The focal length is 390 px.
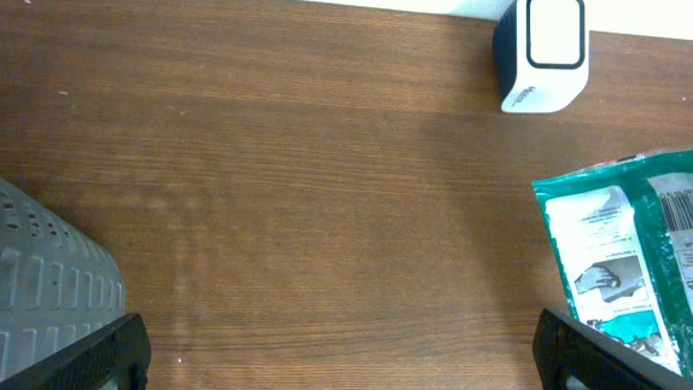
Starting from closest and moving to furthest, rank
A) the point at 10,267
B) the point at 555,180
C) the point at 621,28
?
1. the point at 10,267
2. the point at 555,180
3. the point at 621,28

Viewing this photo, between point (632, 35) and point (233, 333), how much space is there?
65.8 cm

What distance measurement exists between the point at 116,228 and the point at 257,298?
15.9cm

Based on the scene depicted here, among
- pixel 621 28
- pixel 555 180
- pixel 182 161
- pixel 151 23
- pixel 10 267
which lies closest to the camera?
pixel 10 267

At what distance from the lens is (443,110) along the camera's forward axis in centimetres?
48.1

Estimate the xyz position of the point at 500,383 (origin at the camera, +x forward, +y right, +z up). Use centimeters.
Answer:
(40.0, 15.7, -19.3)

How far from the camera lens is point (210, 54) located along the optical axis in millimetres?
458

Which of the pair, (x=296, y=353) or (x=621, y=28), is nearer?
(x=296, y=353)

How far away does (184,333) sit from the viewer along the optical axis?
1.219ft

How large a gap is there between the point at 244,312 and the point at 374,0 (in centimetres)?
40.5

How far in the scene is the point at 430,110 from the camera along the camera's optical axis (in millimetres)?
478

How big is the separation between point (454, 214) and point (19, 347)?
1.262 ft

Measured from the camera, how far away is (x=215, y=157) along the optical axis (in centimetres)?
42.5

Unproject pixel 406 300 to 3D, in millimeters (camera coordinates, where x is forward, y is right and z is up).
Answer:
(410, 62, -110)

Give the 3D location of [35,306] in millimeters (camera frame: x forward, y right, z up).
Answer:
(196, -158, -56)

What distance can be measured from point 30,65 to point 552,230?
22.21 inches

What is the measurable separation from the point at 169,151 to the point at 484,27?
429mm

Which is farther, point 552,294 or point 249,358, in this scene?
point 552,294

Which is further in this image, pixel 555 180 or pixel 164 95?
pixel 164 95

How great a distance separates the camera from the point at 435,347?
15.78 inches

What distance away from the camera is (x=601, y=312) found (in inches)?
13.11

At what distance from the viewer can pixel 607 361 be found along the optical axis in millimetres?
72

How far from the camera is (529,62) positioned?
43.5 cm
